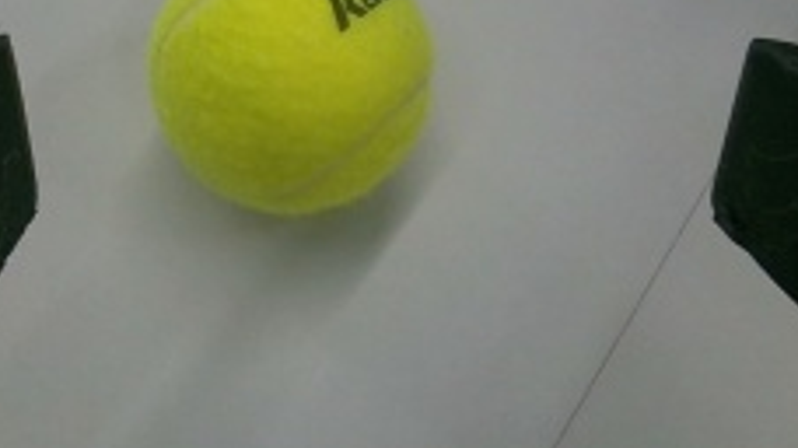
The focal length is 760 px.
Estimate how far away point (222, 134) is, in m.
0.16
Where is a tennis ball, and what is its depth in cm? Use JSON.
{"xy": [292, 50], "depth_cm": 15.0}
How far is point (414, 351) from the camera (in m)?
0.19
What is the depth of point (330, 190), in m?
0.17
